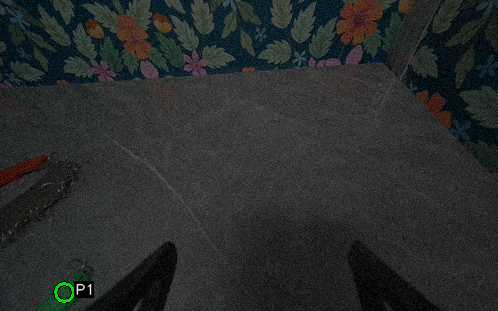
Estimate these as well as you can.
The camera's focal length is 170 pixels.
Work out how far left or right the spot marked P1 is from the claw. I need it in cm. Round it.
17 cm to the left.
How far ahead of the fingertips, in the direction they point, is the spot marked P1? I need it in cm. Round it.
2 cm.
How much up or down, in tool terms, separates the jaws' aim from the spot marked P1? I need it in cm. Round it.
8 cm down.
